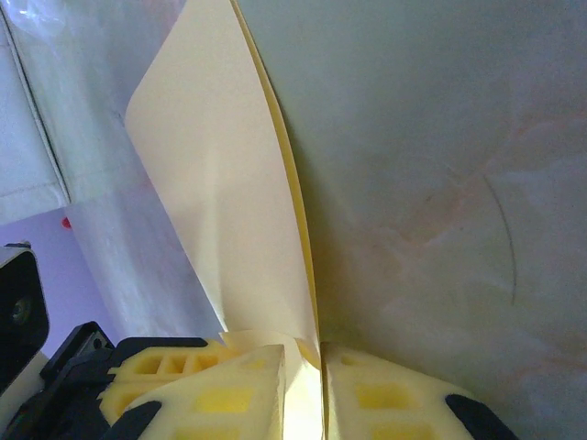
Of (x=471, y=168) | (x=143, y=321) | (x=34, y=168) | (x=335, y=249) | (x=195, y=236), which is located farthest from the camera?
(x=34, y=168)

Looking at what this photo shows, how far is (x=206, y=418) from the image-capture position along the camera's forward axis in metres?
0.059

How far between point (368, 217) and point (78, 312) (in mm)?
725

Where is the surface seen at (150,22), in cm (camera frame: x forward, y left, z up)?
(12.0, 4.9, 6.8)

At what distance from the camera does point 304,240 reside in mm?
95

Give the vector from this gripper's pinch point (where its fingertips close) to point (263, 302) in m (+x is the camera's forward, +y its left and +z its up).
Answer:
(0.032, 0.013, 0.008)

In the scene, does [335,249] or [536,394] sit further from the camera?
[335,249]

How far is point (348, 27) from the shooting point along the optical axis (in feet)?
0.208

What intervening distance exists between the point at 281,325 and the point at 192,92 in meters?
0.082

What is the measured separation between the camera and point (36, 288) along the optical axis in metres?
0.135

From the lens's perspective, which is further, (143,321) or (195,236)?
(143,321)

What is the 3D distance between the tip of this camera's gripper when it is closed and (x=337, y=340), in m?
0.013

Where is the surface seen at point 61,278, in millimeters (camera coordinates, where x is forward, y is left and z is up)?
(634, 420, -103)

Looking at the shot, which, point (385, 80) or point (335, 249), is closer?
point (385, 80)

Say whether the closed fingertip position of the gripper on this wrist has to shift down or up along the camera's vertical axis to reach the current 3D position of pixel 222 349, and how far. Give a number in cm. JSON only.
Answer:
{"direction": "down", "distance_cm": 2.0}

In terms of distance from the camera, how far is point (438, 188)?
6.1 centimetres

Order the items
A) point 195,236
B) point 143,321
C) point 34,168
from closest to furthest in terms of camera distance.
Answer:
1. point 195,236
2. point 143,321
3. point 34,168

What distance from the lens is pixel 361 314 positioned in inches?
3.49

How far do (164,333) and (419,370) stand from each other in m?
0.257

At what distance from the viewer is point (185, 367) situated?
0.478 ft

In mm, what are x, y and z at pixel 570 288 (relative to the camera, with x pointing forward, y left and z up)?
(51, -39, -10)

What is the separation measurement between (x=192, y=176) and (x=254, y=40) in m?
0.065

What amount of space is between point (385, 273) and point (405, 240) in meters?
0.011

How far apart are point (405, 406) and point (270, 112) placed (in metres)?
0.071

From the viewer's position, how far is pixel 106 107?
0.637 ft

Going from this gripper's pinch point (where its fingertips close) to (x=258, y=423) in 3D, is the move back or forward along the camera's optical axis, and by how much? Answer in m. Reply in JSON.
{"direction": "back", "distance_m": 0.035}

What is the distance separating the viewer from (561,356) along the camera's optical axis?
2.16 inches
